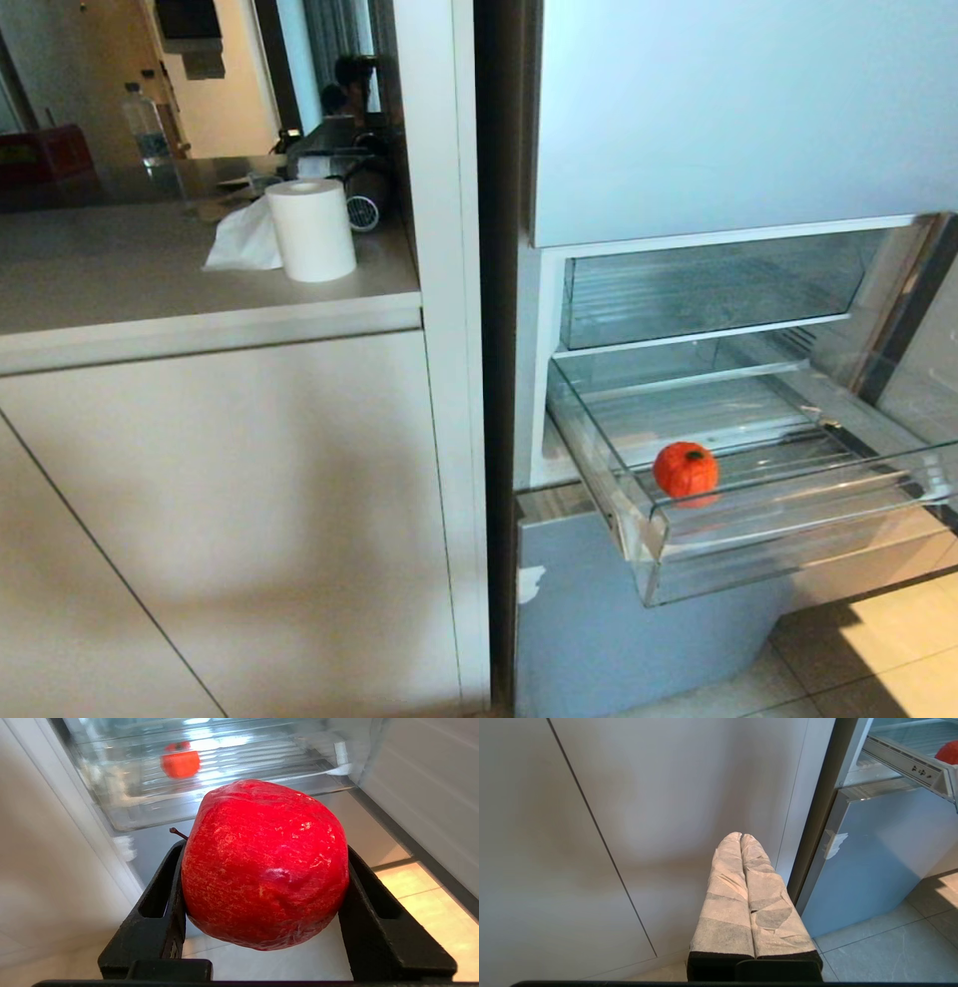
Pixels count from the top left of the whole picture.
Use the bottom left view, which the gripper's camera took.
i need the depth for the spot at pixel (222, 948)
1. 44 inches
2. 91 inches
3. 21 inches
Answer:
1.
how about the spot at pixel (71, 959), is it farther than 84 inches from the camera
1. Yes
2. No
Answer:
2.
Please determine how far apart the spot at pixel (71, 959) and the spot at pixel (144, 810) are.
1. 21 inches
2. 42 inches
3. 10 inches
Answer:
2.
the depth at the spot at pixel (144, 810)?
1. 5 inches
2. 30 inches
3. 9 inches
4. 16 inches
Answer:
4.
